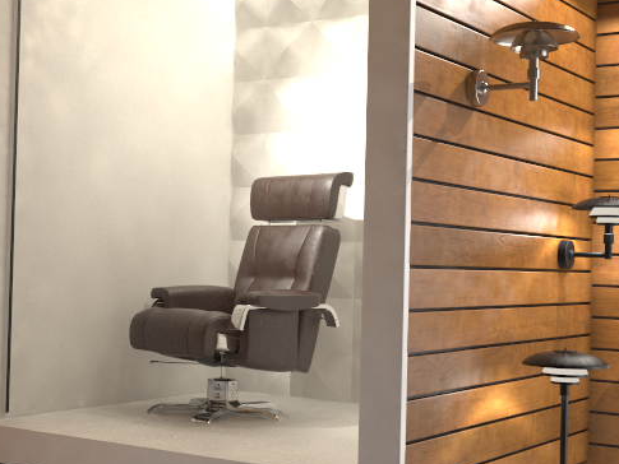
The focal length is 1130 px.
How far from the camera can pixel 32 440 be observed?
4.22 m

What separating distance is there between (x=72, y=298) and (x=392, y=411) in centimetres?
193

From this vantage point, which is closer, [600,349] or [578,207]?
[578,207]

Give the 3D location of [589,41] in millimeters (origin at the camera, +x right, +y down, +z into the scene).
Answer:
(1171, -801, 4827)

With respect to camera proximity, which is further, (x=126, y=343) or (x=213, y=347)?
(x=126, y=343)

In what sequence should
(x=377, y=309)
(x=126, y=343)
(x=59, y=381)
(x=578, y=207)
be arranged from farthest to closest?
(x=126, y=343) → (x=59, y=381) → (x=578, y=207) → (x=377, y=309)

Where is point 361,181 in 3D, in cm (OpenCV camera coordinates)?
(25, -24, 544)

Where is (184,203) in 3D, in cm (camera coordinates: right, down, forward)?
(-61, -14, 550)

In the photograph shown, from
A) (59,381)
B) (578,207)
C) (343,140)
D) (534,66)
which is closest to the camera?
(534,66)

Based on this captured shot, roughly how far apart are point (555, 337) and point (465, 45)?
1.36 metres

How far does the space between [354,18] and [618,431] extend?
89.2 inches

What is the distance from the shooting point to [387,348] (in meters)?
3.43

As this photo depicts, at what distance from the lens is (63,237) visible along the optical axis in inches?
189

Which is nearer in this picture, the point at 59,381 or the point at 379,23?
the point at 379,23

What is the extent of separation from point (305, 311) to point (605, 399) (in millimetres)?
1314

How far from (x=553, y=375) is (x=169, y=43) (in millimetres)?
2574

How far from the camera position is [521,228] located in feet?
13.8

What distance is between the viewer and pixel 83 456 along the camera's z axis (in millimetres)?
4072

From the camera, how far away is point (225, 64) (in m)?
5.78

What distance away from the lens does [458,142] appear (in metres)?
3.74

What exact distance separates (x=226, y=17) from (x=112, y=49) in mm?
906

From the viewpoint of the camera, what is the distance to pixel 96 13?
16.3 ft

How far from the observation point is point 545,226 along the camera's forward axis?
174 inches
